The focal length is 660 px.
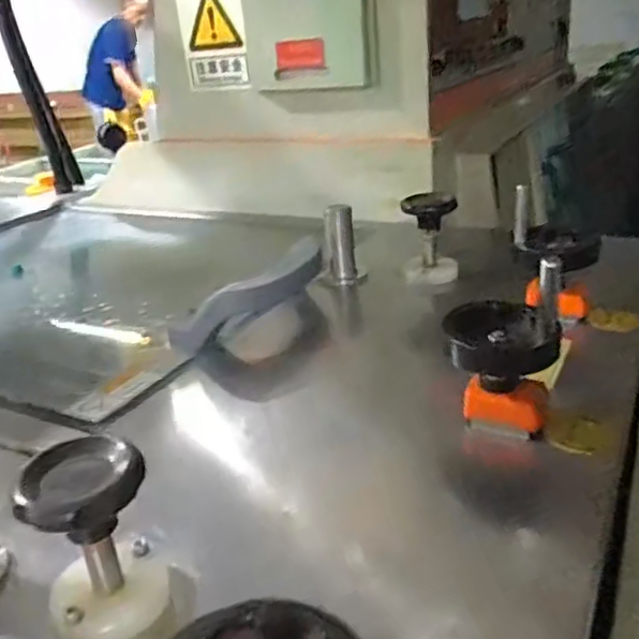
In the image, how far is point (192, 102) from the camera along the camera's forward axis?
131.1 cm

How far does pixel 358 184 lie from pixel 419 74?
0.714 ft

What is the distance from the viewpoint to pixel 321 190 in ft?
4.071

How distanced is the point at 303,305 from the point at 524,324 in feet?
1.269

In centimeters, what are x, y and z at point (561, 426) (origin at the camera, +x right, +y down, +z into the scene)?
(21.4, 9.4, 58.1)

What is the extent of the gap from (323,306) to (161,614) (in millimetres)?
547

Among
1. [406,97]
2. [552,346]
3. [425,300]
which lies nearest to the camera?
[552,346]

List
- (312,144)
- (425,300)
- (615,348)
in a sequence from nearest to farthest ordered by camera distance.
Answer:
(615,348), (425,300), (312,144)

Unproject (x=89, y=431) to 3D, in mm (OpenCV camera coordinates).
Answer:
(-224, 109, 639)

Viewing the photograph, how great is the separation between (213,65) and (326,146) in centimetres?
28.0

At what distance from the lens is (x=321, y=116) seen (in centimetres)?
118.3

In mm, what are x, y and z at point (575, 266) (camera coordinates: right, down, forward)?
(282, -58, 724)

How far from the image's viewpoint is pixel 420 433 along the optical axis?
91.5 centimetres

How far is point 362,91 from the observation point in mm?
1128

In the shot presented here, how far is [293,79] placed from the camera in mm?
1179

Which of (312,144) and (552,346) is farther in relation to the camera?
(312,144)

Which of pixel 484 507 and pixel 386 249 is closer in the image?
pixel 484 507

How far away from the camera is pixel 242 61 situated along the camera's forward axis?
1223 mm

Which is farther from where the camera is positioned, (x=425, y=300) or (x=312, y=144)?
(x=312, y=144)

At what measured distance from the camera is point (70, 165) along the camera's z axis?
5.626 feet

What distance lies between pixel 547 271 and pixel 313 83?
781 millimetres

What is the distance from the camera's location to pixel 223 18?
1.206m

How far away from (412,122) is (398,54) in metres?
0.112
